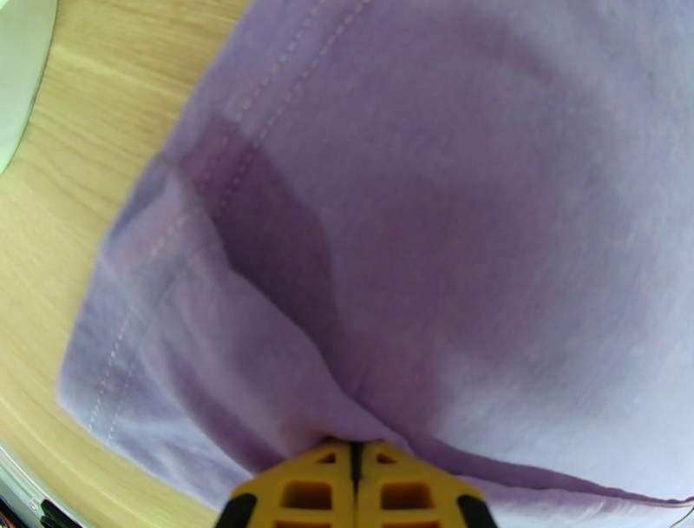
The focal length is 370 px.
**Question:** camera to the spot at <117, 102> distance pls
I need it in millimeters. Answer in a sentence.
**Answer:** By my estimate, the spot at <117, 102> is 68 mm from the camera.

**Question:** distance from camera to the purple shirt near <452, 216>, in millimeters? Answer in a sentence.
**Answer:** The camera sees the purple shirt near <452, 216> at a depth of 72 mm.

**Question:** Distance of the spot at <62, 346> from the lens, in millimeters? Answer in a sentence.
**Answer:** The depth of the spot at <62, 346> is 93 mm.

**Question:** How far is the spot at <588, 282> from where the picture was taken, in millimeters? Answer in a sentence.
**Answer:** In camera coordinates, the spot at <588, 282> has a depth of 74 mm.

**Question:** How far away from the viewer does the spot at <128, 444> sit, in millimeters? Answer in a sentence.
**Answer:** The camera sees the spot at <128, 444> at a depth of 101 mm.

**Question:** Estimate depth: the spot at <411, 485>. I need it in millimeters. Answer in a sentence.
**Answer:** By my estimate, the spot at <411, 485> is 69 mm from the camera.

